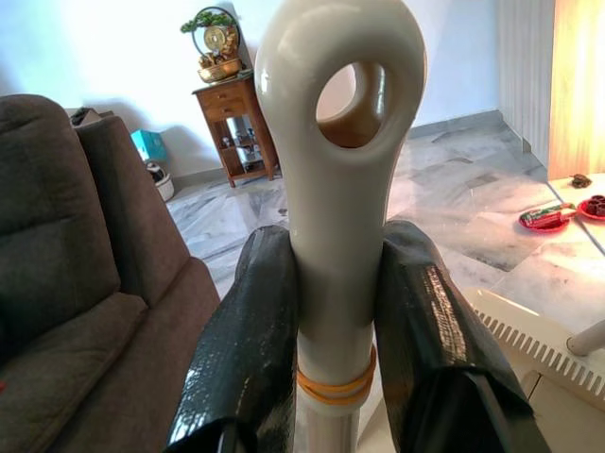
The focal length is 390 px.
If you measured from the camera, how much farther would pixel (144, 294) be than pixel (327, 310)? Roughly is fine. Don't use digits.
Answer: Twenty-eight inches
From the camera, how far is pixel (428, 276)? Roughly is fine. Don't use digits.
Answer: Three inches
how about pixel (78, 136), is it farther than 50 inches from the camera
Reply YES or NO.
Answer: NO
